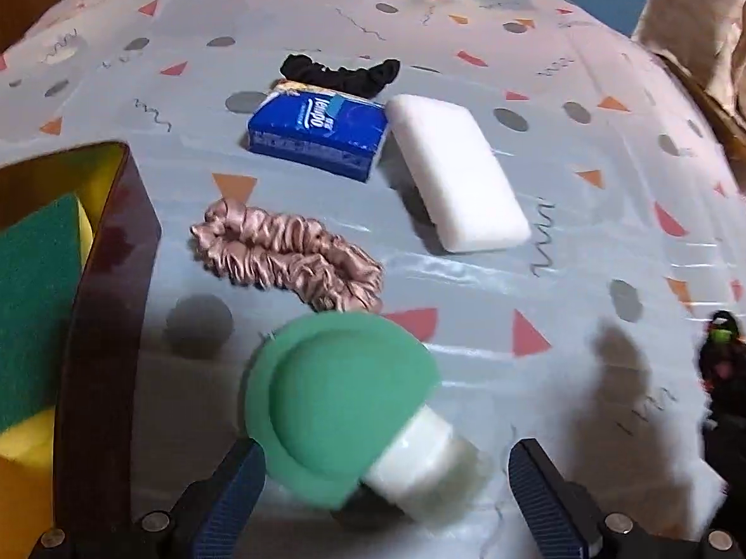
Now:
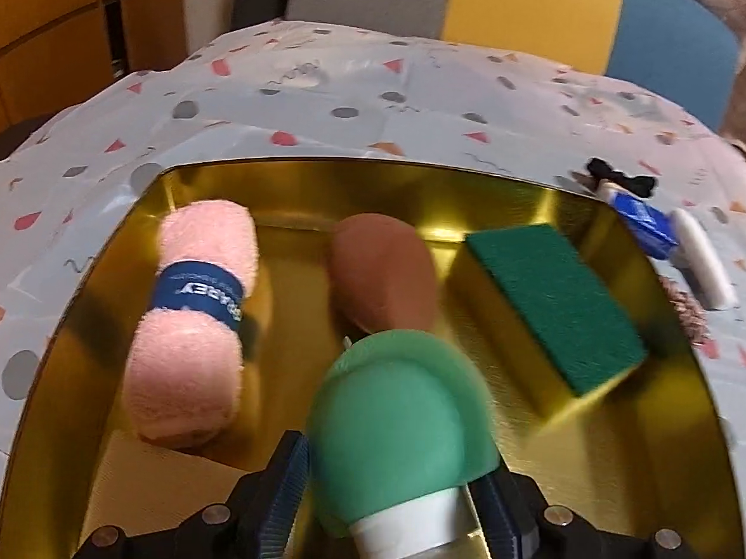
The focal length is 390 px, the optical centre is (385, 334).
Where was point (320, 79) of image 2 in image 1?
[79, 47]
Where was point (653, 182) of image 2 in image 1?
[392, 67]
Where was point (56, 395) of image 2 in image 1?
out of view
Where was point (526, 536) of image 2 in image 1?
on the gripper
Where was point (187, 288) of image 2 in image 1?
out of view
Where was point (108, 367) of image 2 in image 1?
out of view
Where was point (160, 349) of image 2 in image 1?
out of view
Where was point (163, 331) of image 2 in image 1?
out of view
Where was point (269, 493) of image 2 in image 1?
on the gripper
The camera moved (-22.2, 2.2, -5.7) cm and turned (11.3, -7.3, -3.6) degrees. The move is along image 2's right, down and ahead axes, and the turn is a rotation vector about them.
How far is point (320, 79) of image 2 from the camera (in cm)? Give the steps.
Same point in image 1: (79, 47)
Lens distortion: too large to triangulate
Estimated depth ≈ 40.4 cm
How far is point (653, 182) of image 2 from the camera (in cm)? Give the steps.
Same point in image 1: (392, 67)
Lens distortion: too large to triangulate
Estimated depth ≈ 29.7 cm
